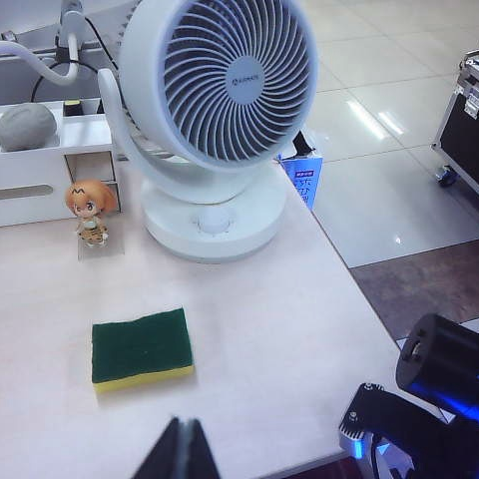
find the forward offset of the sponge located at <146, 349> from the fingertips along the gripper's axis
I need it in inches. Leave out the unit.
12

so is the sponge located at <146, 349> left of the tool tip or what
Yes.

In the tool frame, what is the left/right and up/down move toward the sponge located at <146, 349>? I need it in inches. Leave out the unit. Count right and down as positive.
[-3, 10]

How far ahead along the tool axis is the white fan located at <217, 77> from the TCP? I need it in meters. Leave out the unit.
0.40

